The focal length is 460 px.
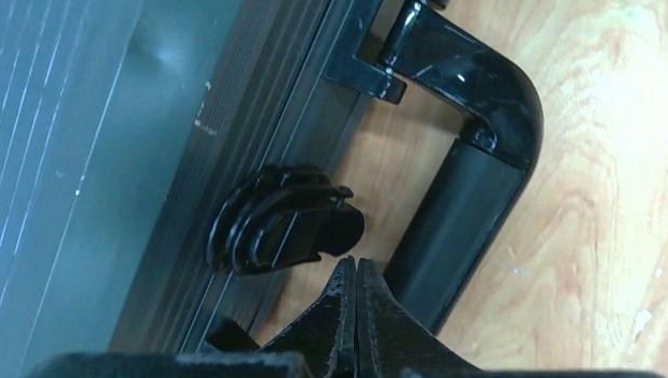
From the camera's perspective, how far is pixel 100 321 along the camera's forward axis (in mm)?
97

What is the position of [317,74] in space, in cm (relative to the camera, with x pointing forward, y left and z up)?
(11.9, 0.4, 2.9)

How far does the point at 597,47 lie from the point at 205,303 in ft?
0.453

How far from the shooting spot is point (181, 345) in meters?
0.129

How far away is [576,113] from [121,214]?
0.130 meters

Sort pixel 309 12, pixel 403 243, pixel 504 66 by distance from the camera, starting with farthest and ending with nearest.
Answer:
pixel 403 243, pixel 504 66, pixel 309 12

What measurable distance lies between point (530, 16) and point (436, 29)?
0.157 feet

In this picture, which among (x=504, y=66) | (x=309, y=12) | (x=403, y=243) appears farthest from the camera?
(x=403, y=243)

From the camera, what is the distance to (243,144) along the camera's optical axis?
0.350ft

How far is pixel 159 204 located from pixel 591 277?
0.418ft

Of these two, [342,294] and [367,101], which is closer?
[342,294]

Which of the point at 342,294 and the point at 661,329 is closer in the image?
the point at 342,294

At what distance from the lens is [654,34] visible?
13.2cm

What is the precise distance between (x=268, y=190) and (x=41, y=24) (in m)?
0.057

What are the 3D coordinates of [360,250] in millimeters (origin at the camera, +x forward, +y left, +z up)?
(172, -10, -23)

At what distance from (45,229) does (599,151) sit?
0.147 meters

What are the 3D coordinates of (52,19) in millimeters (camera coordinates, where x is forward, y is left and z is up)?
(90, 52, 31)

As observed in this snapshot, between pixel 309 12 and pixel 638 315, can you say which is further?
pixel 638 315

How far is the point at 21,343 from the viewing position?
0.098 meters

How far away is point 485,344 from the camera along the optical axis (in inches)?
6.08

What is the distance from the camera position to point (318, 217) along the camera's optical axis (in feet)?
0.438

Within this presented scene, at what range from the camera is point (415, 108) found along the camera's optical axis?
0.532 feet

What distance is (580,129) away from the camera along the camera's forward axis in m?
0.141
